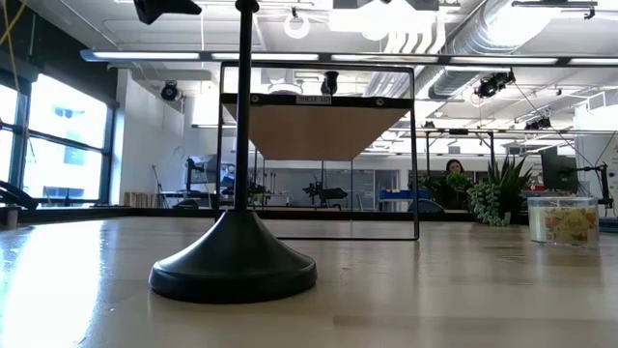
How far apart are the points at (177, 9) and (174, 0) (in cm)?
1.2
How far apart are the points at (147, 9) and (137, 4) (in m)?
0.01
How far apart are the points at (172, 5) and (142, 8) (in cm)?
5.0
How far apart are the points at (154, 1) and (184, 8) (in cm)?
4.1
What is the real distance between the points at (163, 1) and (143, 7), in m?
0.04
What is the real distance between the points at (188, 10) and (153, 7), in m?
0.05
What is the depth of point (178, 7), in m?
0.44
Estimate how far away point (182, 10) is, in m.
0.44
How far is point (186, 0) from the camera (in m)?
0.44
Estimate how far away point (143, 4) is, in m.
0.45
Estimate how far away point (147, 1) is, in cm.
43.7
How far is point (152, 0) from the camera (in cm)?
43.7
